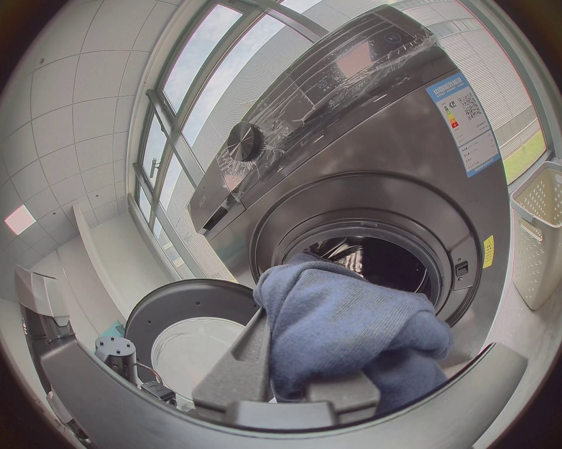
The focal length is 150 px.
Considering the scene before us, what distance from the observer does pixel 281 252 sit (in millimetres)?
286

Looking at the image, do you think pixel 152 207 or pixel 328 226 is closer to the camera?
pixel 328 226

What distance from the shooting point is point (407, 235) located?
165mm

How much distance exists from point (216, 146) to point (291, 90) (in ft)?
4.268

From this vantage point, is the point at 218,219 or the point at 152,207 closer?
the point at 218,219

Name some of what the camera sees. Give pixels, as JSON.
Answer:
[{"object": "basket", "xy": [541, 234]}, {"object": "cloth", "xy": [344, 327]}]

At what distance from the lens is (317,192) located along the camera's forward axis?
7.92 inches

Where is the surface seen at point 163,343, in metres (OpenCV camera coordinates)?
(-0.261, 0.265, 0.225)

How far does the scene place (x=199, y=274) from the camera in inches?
90.10

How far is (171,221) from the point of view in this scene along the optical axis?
2.262 metres

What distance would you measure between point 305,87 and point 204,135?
4.815 ft

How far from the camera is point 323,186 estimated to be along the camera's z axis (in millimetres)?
193

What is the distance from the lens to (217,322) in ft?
0.933

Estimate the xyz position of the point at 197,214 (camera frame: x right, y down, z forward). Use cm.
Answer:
(-21.6, -2.4, 35.9)

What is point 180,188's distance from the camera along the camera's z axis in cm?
167.4

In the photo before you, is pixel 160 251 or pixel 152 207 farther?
pixel 160 251

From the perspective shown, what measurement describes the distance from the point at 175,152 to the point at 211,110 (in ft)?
1.882

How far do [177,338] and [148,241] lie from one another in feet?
12.248
